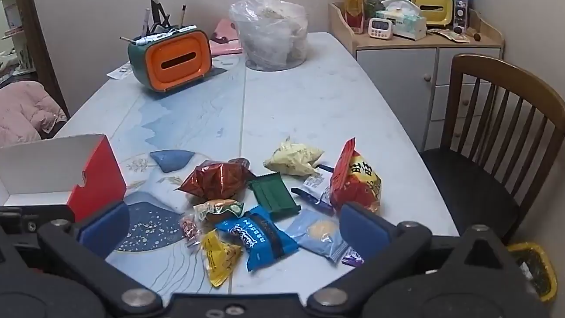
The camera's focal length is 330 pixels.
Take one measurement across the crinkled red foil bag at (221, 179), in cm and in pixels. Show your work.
Real size ≈ 10.6 cm
Edges: (183, 181), (253, 178)
Size in the image = √((253 − 183)² + (181 − 178)²) = 70 px
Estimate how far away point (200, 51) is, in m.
0.833
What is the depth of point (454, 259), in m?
0.062
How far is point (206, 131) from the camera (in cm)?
64.5
